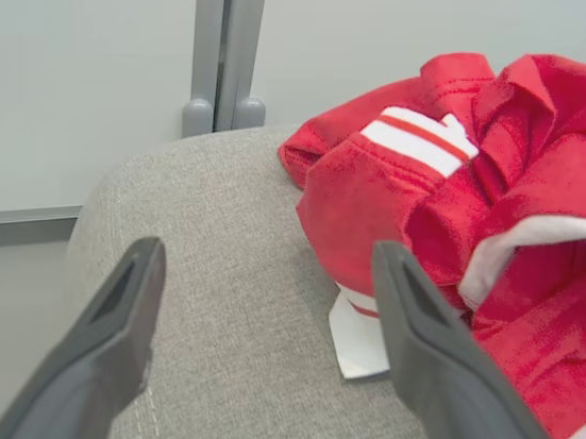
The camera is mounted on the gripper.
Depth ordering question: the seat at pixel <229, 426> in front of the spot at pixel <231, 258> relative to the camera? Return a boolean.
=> True
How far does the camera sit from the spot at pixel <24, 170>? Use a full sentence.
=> From the look of it, the spot at pixel <24, 170> is 616 millimetres from the camera.
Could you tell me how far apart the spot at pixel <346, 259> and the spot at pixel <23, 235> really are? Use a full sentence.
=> The estimated distance from the spot at pixel <23, 235> to the spot at pixel <346, 259> is 656 millimetres.
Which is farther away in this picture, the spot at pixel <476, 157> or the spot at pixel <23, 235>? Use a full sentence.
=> Of the spot at pixel <476, 157> and the spot at pixel <23, 235>, the one with the larger depth is the spot at pixel <23, 235>.
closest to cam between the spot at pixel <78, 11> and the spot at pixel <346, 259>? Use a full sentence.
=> In the depth comparison of the spot at pixel <78, 11> and the spot at pixel <346, 259>, the closer one is the spot at pixel <346, 259>.
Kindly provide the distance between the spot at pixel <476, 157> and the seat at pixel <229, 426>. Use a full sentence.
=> The spot at pixel <476, 157> and the seat at pixel <229, 426> are 144 millimetres apart.
